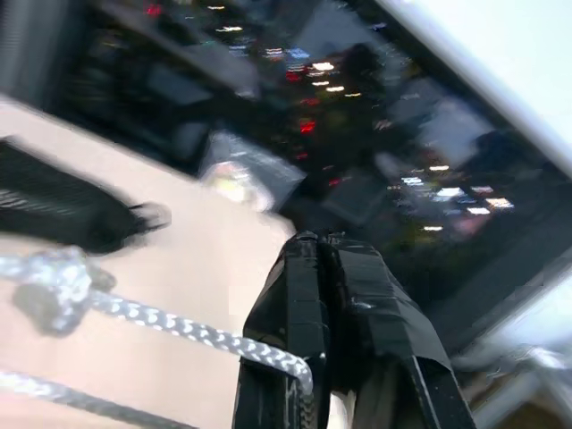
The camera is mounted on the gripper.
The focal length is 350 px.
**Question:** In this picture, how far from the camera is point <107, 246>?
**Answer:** Around 0.379m

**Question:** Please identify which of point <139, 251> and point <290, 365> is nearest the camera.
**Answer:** Point <290, 365>

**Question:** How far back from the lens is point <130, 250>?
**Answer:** Around 0.405m

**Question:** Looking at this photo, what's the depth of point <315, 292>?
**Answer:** Around 0.064m

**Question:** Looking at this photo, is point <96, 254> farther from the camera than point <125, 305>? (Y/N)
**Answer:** Y

